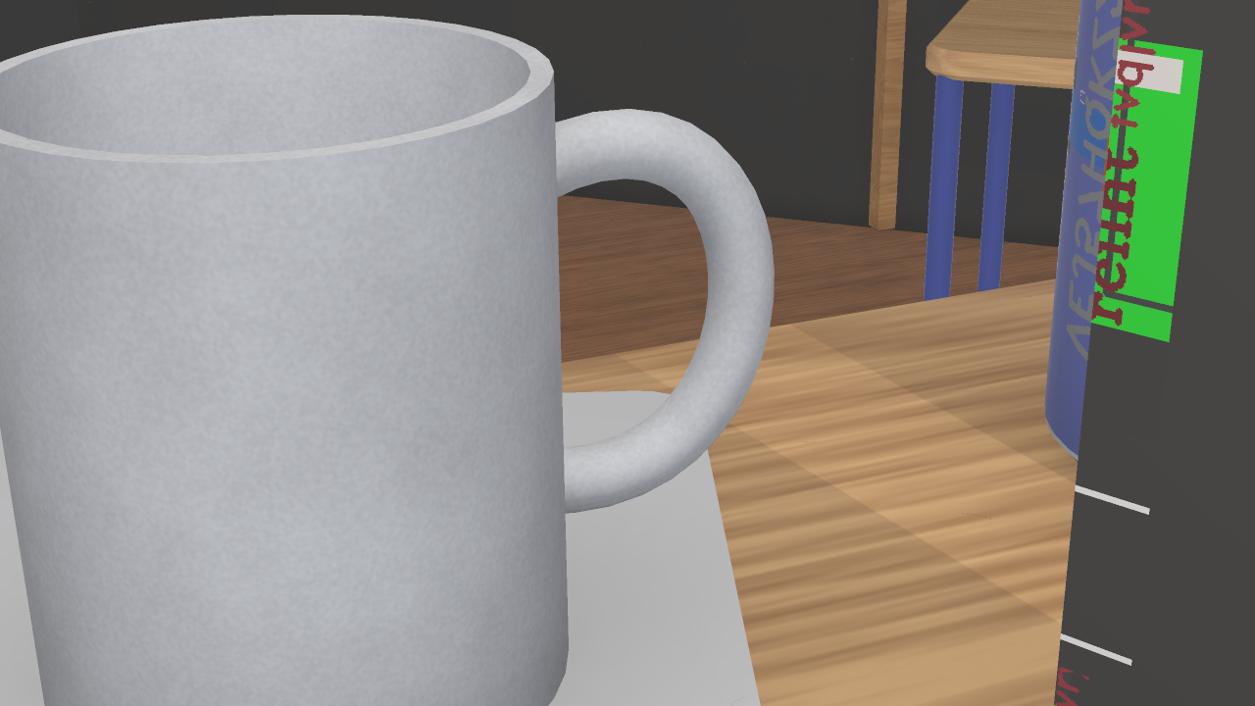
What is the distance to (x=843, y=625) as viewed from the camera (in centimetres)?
27.3

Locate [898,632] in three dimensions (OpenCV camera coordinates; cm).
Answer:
(4.1, 4.2, 27.1)

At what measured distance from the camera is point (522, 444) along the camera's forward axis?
0.232 m

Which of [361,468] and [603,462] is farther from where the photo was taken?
[603,462]

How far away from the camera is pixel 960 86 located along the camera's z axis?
6.028 feet

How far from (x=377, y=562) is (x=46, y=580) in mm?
45

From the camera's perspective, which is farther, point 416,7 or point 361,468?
point 416,7

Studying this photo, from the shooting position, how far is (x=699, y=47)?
2717 millimetres

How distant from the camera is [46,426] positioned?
21.8 centimetres

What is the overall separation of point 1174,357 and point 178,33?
0.172 meters

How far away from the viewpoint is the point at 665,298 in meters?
2.461

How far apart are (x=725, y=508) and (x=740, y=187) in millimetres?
70

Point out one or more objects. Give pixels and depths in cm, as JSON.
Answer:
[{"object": "mug", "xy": [322, 357], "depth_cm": 20.8}]

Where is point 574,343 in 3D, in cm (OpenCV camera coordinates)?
(-6.9, -1.2, 231.6)

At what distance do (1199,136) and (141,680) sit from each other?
0.504ft

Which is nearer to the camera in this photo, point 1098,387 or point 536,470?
point 1098,387

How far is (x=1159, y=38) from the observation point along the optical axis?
4.88 inches

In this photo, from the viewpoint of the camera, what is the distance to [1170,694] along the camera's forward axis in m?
0.140
